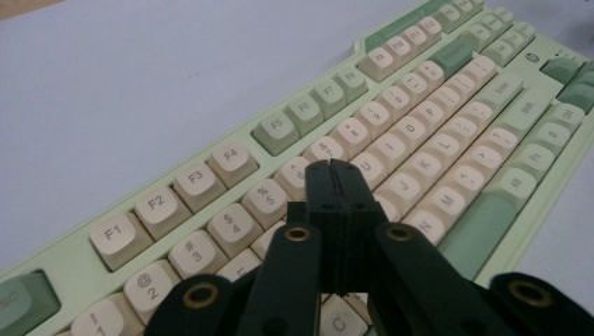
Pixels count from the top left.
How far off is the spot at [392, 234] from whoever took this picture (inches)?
Approximately 2.7 in.

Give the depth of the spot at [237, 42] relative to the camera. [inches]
It's roughly 10.1 in from the lens.

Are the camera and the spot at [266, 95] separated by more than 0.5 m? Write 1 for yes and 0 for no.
0

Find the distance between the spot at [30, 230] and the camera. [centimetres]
Its depth is about 15.8 cm.

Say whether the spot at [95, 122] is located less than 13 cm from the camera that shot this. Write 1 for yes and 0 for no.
0

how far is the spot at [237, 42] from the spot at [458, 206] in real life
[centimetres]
approx 21.2 cm

